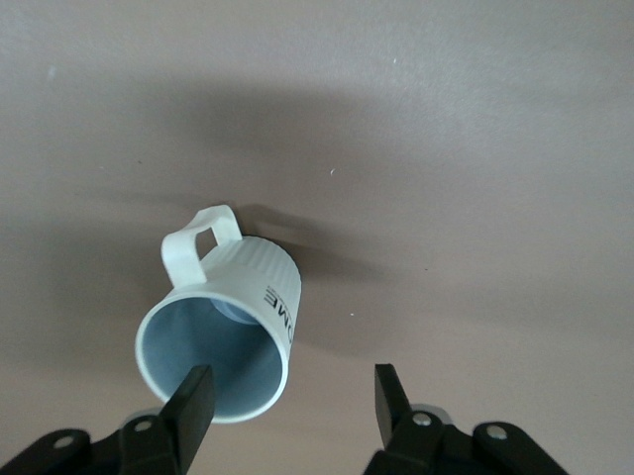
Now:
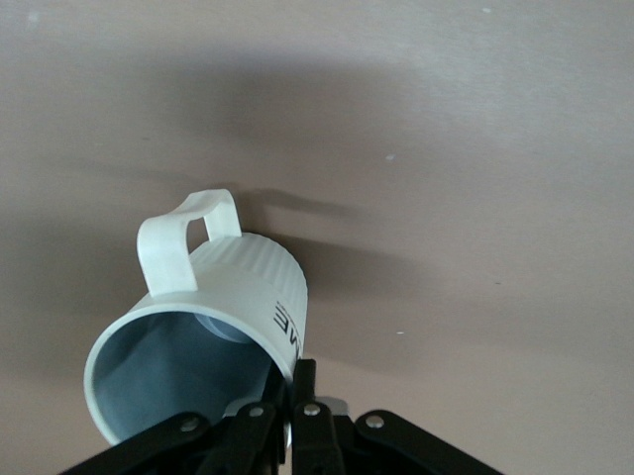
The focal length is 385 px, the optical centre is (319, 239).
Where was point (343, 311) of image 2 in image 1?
[328, 297]
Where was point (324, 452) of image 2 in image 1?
on the gripper
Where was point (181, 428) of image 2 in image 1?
on the gripper
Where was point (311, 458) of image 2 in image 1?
on the gripper
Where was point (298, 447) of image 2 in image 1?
on the gripper
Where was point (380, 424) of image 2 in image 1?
on the gripper
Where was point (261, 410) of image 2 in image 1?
on the gripper
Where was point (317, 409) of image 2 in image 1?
on the gripper
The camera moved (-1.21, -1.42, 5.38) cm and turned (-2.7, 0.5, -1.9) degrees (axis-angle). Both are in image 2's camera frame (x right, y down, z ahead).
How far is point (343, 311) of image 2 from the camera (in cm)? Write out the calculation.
Same point in image 1: (328, 297)
Lens distortion: small
Without the rotation = (328, 297) rotated by (2.7, -0.5, 1.9) degrees = (323, 279)
Disparity in y = 279 - 311 = -32 px
Pixels from centre = 279 - 239 = 40 px
Depth = (focal length * move down - pixels from centre * move ahead) / disparity = (385 * (-1.42) - 40 * 5.38) / (-32) = (-546.7 - 215.2) / (-32) = -761.9 / (-32) = 23.8 cm
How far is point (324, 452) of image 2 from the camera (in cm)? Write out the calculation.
Same point in image 1: it moves with the camera, so can't triangulate
Estimated depth: about 9.0 cm
